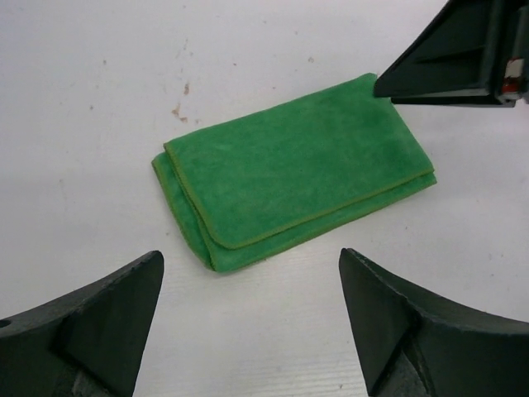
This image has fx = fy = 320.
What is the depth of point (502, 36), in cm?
19.2
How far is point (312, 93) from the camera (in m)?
0.398
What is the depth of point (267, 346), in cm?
30.5
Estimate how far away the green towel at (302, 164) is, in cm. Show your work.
Real size ≈ 28.0 cm
Edge pixels: (175, 217), (403, 122)
Apparent size = sqrt((403 - 175)^2 + (217 - 122)^2) = 247 px
Depth = focal length * real size / apparent size = 320 * 28.0 / 247 = 36.3 cm
